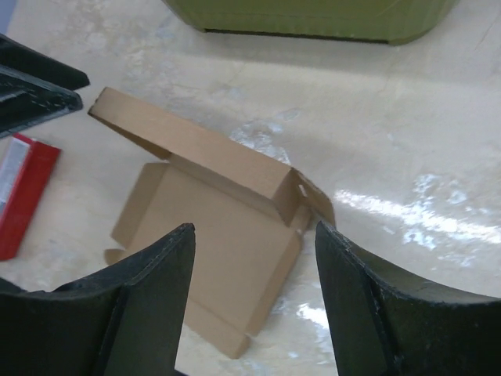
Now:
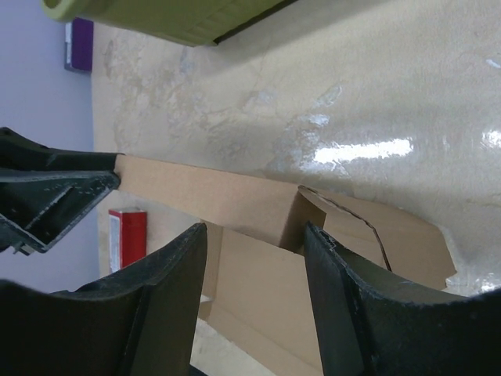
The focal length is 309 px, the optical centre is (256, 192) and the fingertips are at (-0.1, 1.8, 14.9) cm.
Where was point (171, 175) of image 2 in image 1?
[174, 126]
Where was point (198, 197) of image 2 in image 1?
[204, 151]
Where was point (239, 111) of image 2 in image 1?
[207, 95]
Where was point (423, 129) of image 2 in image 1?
[343, 159]
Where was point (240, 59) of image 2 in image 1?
[223, 55]
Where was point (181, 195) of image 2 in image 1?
[183, 144]
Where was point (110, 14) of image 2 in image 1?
out of view
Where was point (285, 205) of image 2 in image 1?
[280, 175]
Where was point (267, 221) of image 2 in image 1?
[264, 182]
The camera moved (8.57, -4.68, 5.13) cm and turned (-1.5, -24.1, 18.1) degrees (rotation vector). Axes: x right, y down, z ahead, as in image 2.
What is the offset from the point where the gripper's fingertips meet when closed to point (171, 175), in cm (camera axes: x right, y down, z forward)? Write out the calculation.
Match in image 1: (174, 126)
Lens distortion: small
Corrected for the turn = (174, 126) rotated by (1.5, 24.1, -18.1) degrees = (287, 128)
Parallax in x = 287 - 171 = 116 px
Pixels from centre = 287 - 256 = 31 px
Depth = (focal length * move right - pixels from centre * move ahead) / parallax = (309 * 8.57 - 31 * 5.13) / 116 = (2648.13 - 159.03) / 116 = 2489.1 / 116 = 21.5 cm
Right of the camera = (x - centre x) * depth / focal length = (171 - 256) * 21.5 / 309 = -5.9 cm
Down from the camera = (y - centre y) * depth / focal length = (175 - 192) * 21.5 / 309 = -1.2 cm
From the fingertips = (right, down, depth) - fingertips = (-5.9, -1.2, 21.5) - (-0.1, 1.8, 14.9) = (-5.8, -3.0, 6.6) cm
Between the fingers? no
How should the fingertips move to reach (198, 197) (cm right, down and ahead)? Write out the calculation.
Match in image 1: (204, 151)
Lens distortion: small
Corrected for the turn = (204, 151) rotated by (1.5, 24.1, -18.1) degrees = (322, 140)
Parallax in x = 322 - 198 = 124 px
Pixels from centre = 322 - 256 = 66 px
Depth = (focal length * move right - pixels from centre * move ahead) / parallax = (309 * 8.57 - 66 * 5.13) / 124 = (2648.13 - 338.58) / 124 = 2309.55 / 124 = 18.6 cm
Right of the camera = (x - centre x) * depth / focal length = (198 - 256) * 18.6 / 309 = -3.5 cm
Down from the camera = (y - centre y) * depth / focal length = (197 - 192) * 18.6 / 309 = 0.3 cm
From the fingertips = (right, down, depth) - fingertips = (-3.5, 0.3, 18.6) - (-0.1, 1.8, 14.9) = (-3.4, -1.5, 3.7) cm
Between the fingers? no
